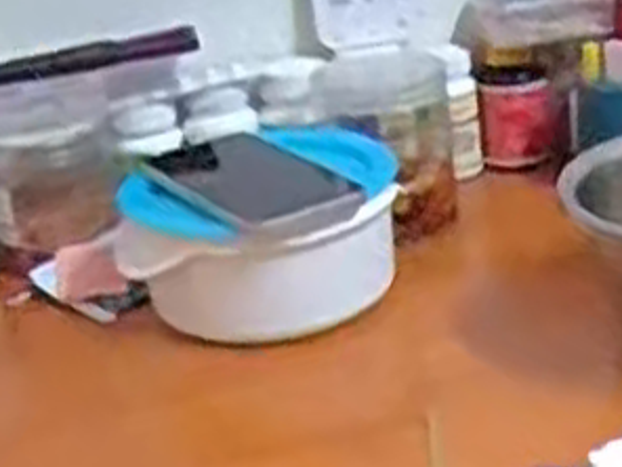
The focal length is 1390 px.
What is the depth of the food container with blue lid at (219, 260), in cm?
79.5
